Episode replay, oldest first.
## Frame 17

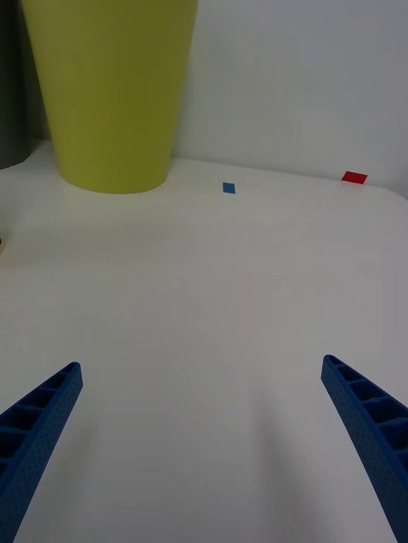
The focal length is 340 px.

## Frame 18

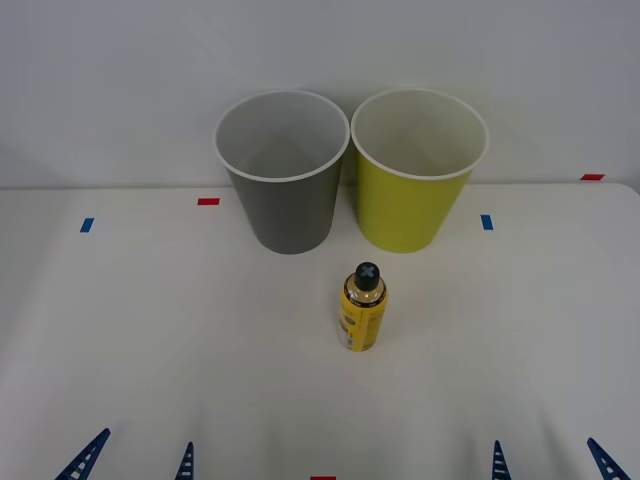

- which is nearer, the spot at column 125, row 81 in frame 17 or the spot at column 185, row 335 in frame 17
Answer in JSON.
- {"result": "spot at column 185, row 335 in frame 17"}
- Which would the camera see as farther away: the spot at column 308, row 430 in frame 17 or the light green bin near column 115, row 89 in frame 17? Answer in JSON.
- {"result": "light green bin near column 115, row 89 in frame 17"}
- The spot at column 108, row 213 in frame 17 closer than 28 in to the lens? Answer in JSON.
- {"result": true}
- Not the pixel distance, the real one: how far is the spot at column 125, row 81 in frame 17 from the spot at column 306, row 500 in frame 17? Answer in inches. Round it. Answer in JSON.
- {"result_in": 16}
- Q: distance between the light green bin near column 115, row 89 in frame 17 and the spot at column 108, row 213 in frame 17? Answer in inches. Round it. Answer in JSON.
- {"result_in": 5}
